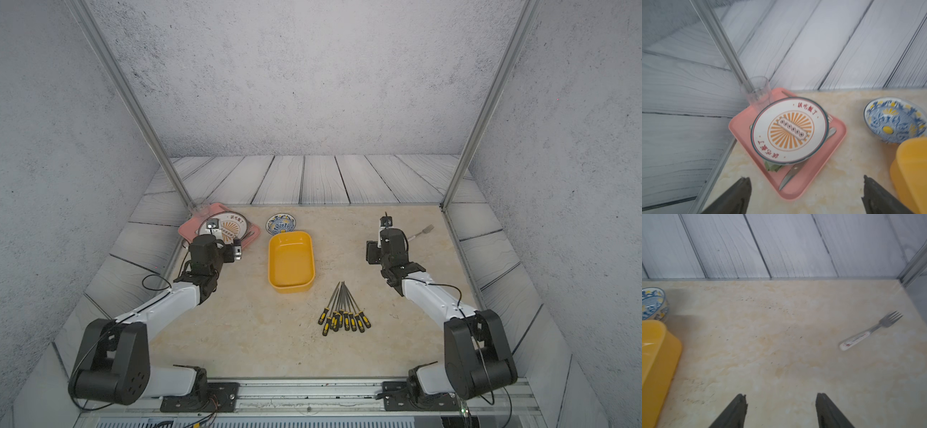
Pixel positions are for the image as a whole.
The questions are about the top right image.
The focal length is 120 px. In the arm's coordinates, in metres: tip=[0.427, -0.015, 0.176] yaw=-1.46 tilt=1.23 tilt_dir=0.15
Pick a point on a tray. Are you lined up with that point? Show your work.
Tray: pixel (739, 127)
Spot straight below the gripper: (811, 208)
Offset right in the image ≈ -0.199 m
Offset up in the image ≈ 0.182 m
Image right, in the arm's axes = (cos(yaw), sin(yaw)) = (cos(-1.46), sin(-1.46)) = (0.111, -0.994)
Image up, in the arm's axes = (-sin(yaw), cos(yaw)) = (0.994, 0.111)
Move = offset right × image right + offset up × image up = -0.199 × (0.111, -0.994) + 0.182 × (0.994, 0.111) = (0.159, 0.218) m
Goal = tip + move = (0.427, -0.015) + (0.159, 0.218) = (0.586, 0.203) m
Distance to move = √(0.159² + 0.218²) = 0.270 m
Lined up (within 0.02 m)? 0.270 ≥ 0.02, so no
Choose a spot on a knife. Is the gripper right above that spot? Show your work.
Knife: pixel (790, 176)
Spot straight below the gripper: (811, 208)
Offset right in the image ≈ -0.038 m
Offset up in the image ≈ 0.048 m
Image right, in the arm's axes = (cos(yaw), sin(yaw)) = (cos(-1.46), sin(-1.46)) = (0.111, -0.994)
Image up, in the arm's axes = (-sin(yaw), cos(yaw)) = (0.994, 0.111)
Move = offset right × image right + offset up × image up = -0.038 × (0.111, -0.994) + 0.048 × (0.994, 0.111) = (0.043, 0.043) m
Goal = tip + move = (0.427, -0.015) + (0.043, 0.043) = (0.470, 0.028) m
Distance to move = √(0.043² + 0.043²) = 0.061 m
Lined up (within 0.02 m)? 0.061 ≥ 0.02, so no
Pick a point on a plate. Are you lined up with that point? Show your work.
Plate: pixel (789, 129)
Spot straight below the gripper: (811, 208)
Offset right in the image ≈ -0.043 m
Offset up in the image ≈ 0.148 m
Image right, in the arm's axes = (cos(yaw), sin(yaw)) = (cos(-1.46), sin(-1.46)) = (0.111, -0.994)
Image up, in the arm's axes = (-sin(yaw), cos(yaw)) = (0.994, 0.111)
Move = offset right × image right + offset up × image up = -0.043 × (0.111, -0.994) + 0.148 × (0.994, 0.111) = (0.142, 0.059) m
Goal = tip + move = (0.427, -0.015) + (0.142, 0.059) = (0.569, 0.044) m
Distance to move = √(0.142² + 0.059²) = 0.154 m
Lined up (within 0.02 m)? 0.154 ≥ 0.02, so no
